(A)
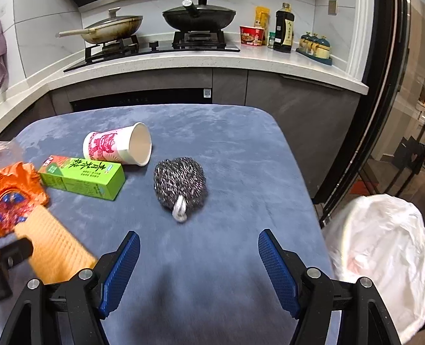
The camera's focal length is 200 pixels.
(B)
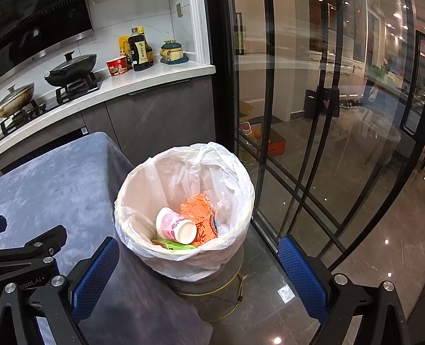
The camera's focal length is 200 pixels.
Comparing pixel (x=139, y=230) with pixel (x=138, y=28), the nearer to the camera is pixel (x=139, y=230).
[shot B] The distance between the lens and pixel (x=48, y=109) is 0.71 m.
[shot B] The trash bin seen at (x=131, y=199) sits 0.36 m from the camera.
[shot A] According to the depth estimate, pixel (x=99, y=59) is 0.69 m from the camera.
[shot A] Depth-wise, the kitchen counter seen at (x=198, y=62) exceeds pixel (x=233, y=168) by 0.29 m.
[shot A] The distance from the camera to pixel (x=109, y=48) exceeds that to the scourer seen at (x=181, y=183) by 0.54 m.
